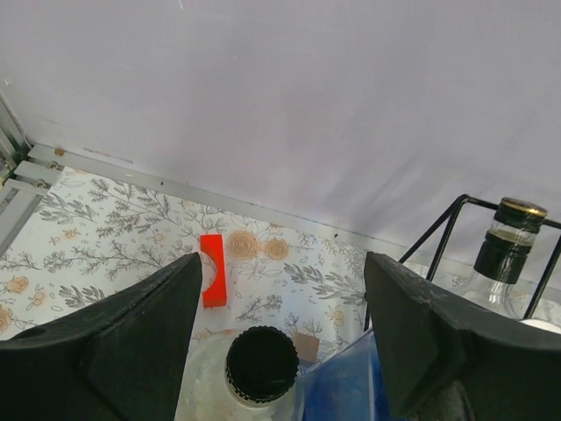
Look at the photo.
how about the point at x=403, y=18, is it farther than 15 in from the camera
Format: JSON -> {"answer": false}
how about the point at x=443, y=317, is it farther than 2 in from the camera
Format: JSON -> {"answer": true}
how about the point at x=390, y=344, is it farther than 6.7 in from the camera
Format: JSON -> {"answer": false}
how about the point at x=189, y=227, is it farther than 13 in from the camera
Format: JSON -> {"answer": true}
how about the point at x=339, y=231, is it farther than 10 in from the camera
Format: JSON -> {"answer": true}
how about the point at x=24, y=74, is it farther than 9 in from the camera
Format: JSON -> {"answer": true}
